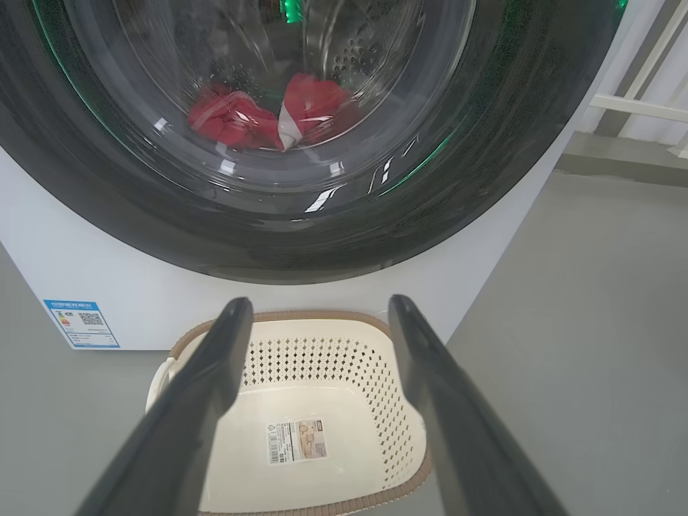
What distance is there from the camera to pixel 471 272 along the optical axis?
19.48 inches

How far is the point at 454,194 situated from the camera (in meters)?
0.35

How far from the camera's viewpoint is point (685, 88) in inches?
53.03

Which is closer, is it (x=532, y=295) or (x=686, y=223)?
(x=532, y=295)

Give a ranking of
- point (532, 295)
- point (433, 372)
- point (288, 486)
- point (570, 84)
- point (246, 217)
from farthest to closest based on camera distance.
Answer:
point (532, 295)
point (288, 486)
point (246, 217)
point (570, 84)
point (433, 372)

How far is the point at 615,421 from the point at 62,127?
0.87 m

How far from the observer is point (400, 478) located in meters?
0.40

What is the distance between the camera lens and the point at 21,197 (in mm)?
334

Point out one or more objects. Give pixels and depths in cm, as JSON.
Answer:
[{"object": "white railing", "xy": [671, 114], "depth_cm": 142.2}, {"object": "clothes", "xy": [269, 119], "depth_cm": 40.9}]

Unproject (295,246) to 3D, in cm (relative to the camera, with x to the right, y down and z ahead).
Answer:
(-5.2, -1.0, 37.0)

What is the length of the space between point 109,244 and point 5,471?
13.47 inches

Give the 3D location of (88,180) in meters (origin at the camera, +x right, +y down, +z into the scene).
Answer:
(-0.231, -0.070, 0.300)

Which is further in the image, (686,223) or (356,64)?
(686,223)

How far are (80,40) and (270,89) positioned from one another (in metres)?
0.18

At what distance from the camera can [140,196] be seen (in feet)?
1.05

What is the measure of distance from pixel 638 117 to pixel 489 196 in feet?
5.78

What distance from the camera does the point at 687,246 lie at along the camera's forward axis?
111.8 centimetres

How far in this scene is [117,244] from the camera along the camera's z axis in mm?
387
